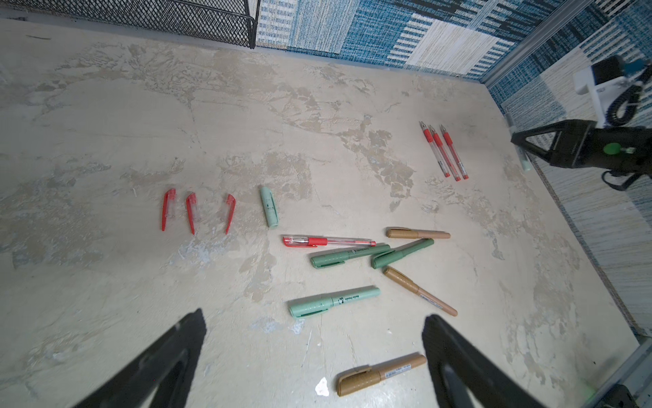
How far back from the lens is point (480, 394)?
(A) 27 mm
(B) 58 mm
B
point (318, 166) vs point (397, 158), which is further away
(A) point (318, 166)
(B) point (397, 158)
B
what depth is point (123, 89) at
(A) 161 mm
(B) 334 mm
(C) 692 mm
B
